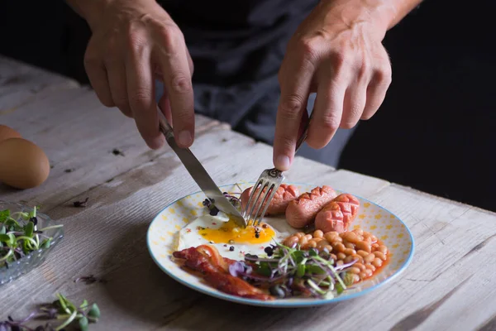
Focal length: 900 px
### Check whether the fork measures more than 0.3 inches from side to side. Write 1 for yes and 0 for no.
1

### How wide should I open the fingers to get around the sausage @ (275, 201)?
1.1 inches

### I'm curious how long the plate @ (362, 220) is.
10.0 inches

### Measure longest side of the fried egg @ (233, 235).
4.4 inches

